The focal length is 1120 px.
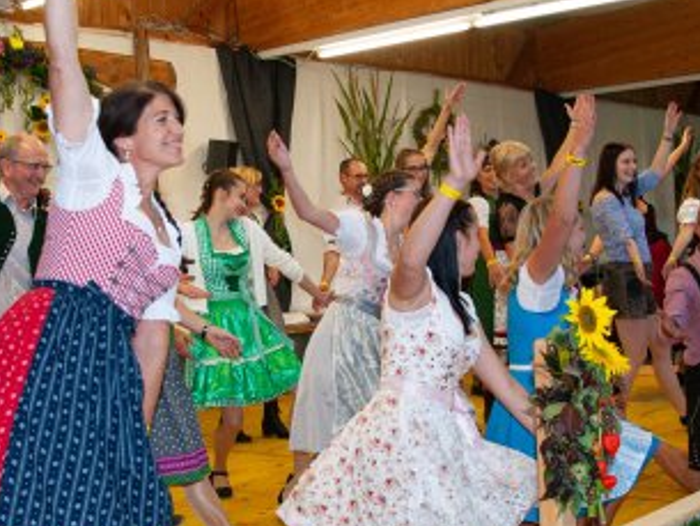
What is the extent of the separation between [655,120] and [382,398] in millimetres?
13228

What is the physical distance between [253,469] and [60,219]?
3.84 meters

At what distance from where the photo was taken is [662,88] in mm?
15760

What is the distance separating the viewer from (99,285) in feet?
6.74

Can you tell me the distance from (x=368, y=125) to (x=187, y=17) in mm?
2037

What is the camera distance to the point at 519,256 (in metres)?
4.53

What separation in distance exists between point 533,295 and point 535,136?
977cm

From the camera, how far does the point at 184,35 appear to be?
9.64m

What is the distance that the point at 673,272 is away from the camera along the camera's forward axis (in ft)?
15.0

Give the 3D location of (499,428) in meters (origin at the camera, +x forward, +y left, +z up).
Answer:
(3.67, -0.48, -0.54)

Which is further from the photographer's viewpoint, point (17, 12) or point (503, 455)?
point (17, 12)

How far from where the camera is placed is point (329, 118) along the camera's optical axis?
10.8 m

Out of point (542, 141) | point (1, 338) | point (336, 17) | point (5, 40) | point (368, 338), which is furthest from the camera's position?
point (542, 141)

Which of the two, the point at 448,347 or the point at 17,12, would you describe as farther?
the point at 17,12

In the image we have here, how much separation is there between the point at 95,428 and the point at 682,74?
11.3 m

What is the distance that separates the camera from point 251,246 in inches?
196

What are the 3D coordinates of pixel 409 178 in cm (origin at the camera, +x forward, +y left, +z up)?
(401, -21, 30)

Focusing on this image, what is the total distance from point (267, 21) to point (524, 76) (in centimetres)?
415

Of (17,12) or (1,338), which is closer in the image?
(1,338)

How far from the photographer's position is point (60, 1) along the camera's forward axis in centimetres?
196

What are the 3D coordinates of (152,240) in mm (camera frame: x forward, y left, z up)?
(2128, 377, 44)

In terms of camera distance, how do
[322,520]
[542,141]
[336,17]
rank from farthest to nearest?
[542,141] > [336,17] > [322,520]

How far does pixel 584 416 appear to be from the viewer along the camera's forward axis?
2.33 metres
